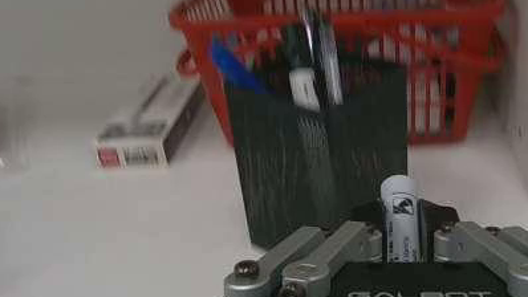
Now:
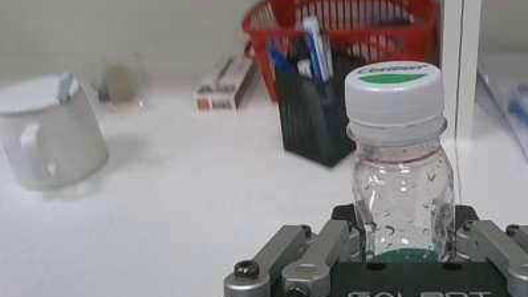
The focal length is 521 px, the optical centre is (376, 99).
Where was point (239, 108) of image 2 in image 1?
[173, 160]
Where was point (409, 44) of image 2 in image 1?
[467, 38]
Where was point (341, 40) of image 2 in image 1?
[349, 33]
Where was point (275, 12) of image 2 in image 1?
[231, 2]
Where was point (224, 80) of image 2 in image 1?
[149, 114]
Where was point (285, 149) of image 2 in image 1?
[254, 241]
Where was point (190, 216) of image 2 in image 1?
out of view
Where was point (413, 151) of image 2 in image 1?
out of view
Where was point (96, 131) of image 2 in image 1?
out of view
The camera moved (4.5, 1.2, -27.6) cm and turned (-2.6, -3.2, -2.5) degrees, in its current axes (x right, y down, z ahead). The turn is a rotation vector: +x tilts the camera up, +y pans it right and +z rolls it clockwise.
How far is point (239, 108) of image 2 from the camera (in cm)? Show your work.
In image 1: (173, 160)
Lens distortion: small
Corrected for the turn = (173, 160) rotated by (2.6, 3.2, 2.5) degrees = (205, 127)
Shift in x = 205 - 239 = -34 px
Pixels from centre = 205 - 376 = -171 px
Depth = (focal length * move right - pixels from centre * move ahead) / shift = (521 * 4.5 - (-171) * (-27.6)) / (-34) = (2344.5 - 4719.6) / (-34) = -2375.1 / (-34) = 69.9 cm
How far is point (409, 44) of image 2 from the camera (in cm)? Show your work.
In image 1: (467, 38)
Lens distortion: small
Corrected for the turn = (467, 38) rotated by (2.6, 3.2, 2.5) degrees = (501, 18)
Shift in x = 501 - 409 = 92 px
Pixels from centre = 501 - 376 = 125 px
Depth = (focal length * move right - pixels from centre * move ahead) / shift = (521 * 4.5 - 125 * (-27.6)) / 92 = (2344.5 - (-3450)) / 92 = 5794.5 / 92 = 63.0 cm
